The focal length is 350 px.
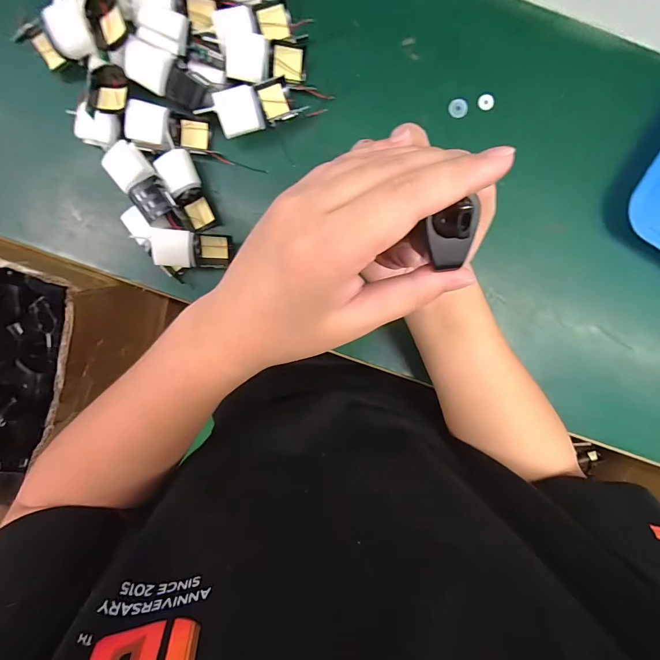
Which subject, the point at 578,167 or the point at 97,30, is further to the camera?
the point at 578,167

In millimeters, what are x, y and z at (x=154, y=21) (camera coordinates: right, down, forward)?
(-153, -270, 308)

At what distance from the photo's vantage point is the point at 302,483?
26.9cm

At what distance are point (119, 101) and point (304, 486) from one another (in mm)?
388

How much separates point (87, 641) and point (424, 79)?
48.9 cm

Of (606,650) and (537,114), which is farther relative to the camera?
(537,114)

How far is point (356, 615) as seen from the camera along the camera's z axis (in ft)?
0.611

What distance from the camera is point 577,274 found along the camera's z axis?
37.5 centimetres

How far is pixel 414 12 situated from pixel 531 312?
330 mm

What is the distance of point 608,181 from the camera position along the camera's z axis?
0.354m

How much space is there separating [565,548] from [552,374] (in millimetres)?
231

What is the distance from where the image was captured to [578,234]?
368mm

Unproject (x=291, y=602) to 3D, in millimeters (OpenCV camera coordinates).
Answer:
(-20, 142, 184)

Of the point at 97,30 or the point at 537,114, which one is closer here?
the point at 97,30

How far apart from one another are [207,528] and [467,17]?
19.59 inches

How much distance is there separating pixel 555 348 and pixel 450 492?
233mm

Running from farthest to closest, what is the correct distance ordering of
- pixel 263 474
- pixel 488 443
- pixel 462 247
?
pixel 488 443 → pixel 263 474 → pixel 462 247

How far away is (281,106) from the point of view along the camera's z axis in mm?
347

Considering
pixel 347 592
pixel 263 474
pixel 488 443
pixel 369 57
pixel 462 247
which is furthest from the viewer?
pixel 369 57

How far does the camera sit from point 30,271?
1.100 ft

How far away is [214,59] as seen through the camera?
0.328 m

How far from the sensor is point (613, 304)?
0.375m

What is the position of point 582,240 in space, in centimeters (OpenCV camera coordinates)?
(26.5, -9.3, 36.8)
